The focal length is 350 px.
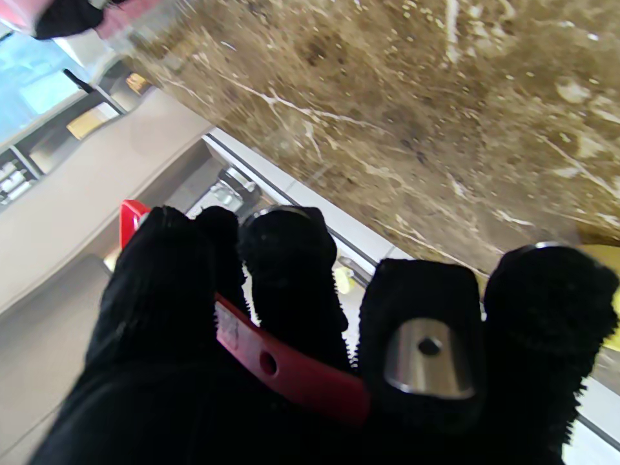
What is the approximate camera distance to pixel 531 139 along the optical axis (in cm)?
22.4

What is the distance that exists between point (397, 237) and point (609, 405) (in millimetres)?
306

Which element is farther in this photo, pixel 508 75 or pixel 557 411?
pixel 508 75

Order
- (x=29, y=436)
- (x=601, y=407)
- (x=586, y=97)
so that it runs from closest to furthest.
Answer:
(x=586, y=97)
(x=601, y=407)
(x=29, y=436)

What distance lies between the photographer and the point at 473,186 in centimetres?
29.4

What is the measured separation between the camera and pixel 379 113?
0.305 meters

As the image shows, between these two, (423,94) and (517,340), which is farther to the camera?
(423,94)

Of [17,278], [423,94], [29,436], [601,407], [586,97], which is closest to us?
[586,97]

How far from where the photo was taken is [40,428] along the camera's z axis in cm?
58.1

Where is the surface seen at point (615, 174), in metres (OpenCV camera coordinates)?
(0.174, -0.033, 0.202)

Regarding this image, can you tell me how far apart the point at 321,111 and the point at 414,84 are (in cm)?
12.8

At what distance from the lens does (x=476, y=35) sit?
0.198 metres

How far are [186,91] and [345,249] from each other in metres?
0.388

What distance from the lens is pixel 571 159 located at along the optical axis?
0.215m

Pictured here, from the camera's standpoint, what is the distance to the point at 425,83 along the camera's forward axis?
9.76 inches

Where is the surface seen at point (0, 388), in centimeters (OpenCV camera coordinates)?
(-55.5, 27.9, 61.1)

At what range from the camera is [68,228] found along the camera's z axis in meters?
0.734

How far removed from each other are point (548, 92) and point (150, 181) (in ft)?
2.406

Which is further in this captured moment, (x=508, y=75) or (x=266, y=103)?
(x=266, y=103)

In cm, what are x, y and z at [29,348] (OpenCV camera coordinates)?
(-52.3, 21.5, 63.8)

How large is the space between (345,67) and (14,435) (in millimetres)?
768

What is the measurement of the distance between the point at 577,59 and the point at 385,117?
147 millimetres

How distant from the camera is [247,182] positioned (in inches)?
27.57
